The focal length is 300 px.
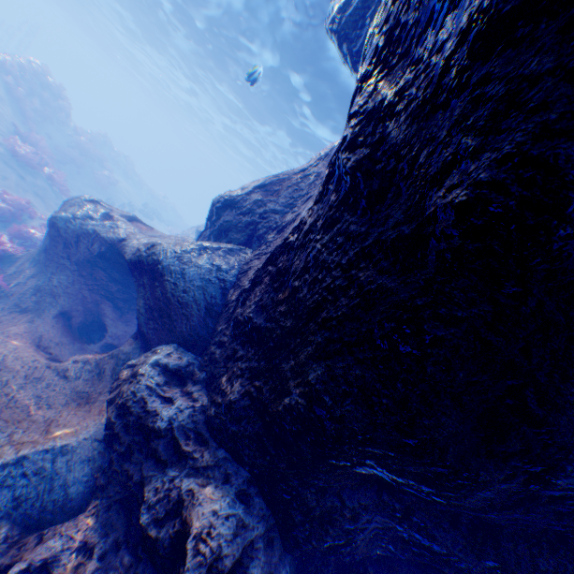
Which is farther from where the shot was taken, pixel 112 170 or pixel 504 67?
pixel 112 170

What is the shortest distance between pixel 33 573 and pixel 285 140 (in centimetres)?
2750

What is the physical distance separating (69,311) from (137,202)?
23986mm

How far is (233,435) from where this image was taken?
2.84m

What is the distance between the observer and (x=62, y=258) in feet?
22.8

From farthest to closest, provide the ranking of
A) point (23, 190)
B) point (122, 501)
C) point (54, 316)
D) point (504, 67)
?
point (23, 190)
point (54, 316)
point (122, 501)
point (504, 67)

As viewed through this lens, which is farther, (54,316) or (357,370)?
(54,316)

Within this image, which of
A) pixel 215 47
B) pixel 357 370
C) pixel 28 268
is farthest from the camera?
pixel 215 47

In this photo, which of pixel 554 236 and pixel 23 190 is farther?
pixel 23 190

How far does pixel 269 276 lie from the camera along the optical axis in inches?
121

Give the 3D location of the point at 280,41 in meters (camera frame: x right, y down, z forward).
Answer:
(-0.30, -11.85, 14.40)

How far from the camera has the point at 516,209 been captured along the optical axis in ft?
3.73

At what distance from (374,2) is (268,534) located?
6587 mm

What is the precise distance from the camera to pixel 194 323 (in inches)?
169

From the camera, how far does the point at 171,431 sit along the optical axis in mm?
3024

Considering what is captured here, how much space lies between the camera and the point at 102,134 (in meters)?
28.8

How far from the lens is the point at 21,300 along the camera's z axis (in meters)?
6.68

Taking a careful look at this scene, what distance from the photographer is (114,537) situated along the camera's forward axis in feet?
9.43

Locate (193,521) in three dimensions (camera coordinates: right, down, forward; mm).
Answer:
(-778, 1952, 2517)

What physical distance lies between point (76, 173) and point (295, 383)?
85.0 ft

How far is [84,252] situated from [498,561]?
8.12m

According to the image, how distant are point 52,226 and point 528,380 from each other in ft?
28.7

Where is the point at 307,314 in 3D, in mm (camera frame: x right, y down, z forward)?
(162, 209, 2320)
